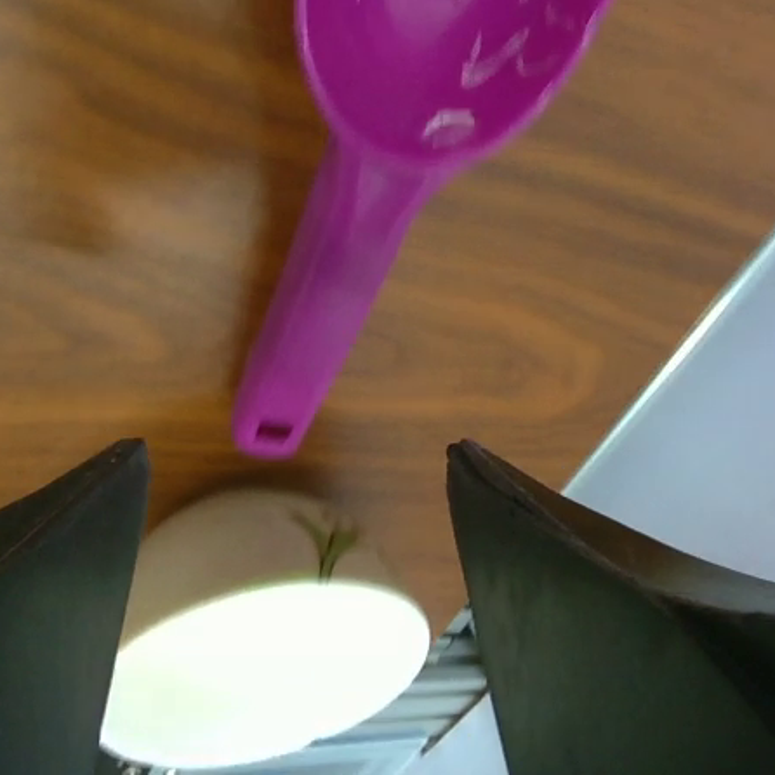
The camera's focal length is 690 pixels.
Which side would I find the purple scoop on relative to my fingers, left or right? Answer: right
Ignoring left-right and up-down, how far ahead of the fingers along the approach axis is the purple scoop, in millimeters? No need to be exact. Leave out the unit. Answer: 70
